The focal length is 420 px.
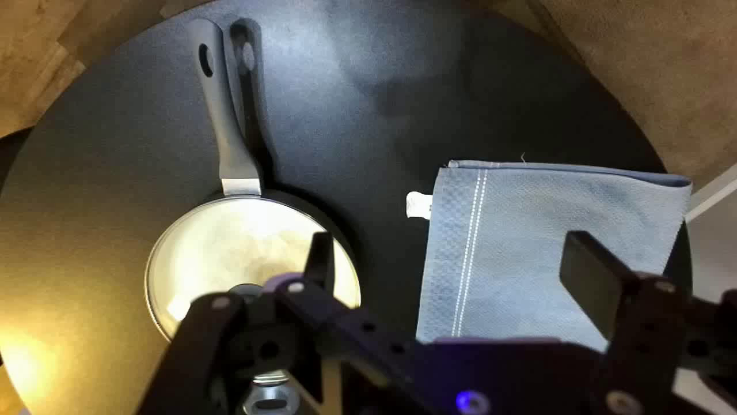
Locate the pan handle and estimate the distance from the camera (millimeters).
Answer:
(221,109), 470 millimeters

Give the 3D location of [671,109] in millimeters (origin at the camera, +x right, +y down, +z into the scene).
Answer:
(914, -302, 1282)

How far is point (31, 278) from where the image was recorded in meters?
0.599

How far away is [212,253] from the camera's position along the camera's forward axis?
0.581 metres

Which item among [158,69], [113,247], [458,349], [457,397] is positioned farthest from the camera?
[113,247]

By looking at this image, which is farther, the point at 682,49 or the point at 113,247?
the point at 682,49

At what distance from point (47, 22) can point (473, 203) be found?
4.503 ft

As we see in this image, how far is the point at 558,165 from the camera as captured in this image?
1.784ft

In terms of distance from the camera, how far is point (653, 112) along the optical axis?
1287mm

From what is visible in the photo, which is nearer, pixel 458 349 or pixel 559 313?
pixel 458 349

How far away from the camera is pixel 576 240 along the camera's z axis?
0.492ft

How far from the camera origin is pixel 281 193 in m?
0.542

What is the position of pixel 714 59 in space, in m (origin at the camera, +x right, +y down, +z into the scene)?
(1.002, -0.434, 1.231)

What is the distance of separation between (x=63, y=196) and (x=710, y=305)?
668mm

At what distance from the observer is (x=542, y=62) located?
50.3 centimetres

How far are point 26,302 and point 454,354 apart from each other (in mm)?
740

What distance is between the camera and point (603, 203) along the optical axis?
0.556 metres

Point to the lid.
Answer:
(242,248)

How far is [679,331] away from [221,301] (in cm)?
10.5
